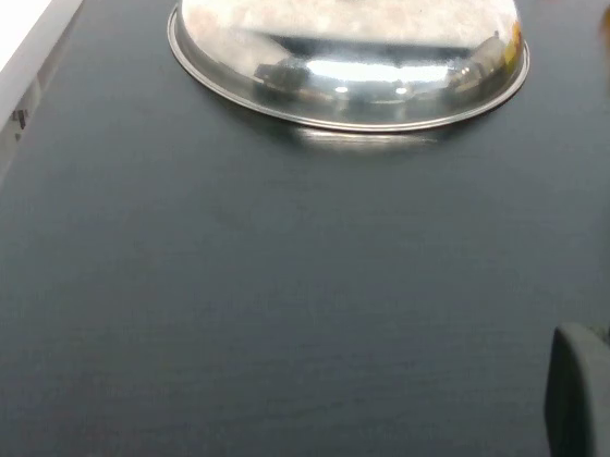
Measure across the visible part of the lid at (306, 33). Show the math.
Actual size ≈ 20.5 cm
Opposite edges: (169, 33), (520, 33)
Size in the image = 520 - 169 = 351 px
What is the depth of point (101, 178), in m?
0.280
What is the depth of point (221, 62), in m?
0.343
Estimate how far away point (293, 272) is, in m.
0.245
